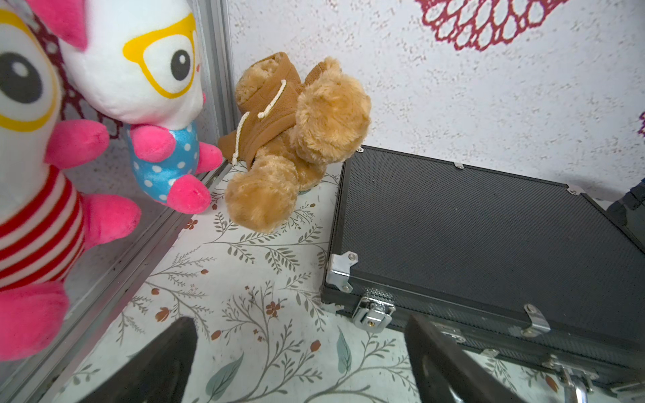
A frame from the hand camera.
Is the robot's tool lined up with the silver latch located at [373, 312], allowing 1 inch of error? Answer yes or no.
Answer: No
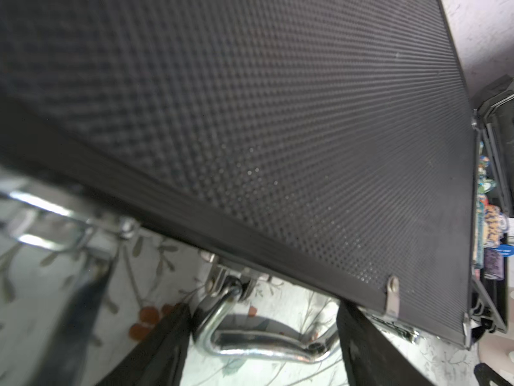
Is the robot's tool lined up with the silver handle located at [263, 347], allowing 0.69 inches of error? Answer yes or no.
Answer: No
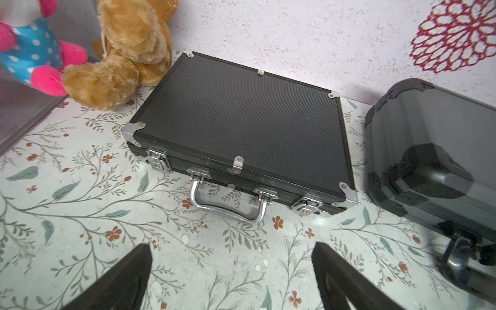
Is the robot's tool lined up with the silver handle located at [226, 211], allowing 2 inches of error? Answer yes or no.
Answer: No
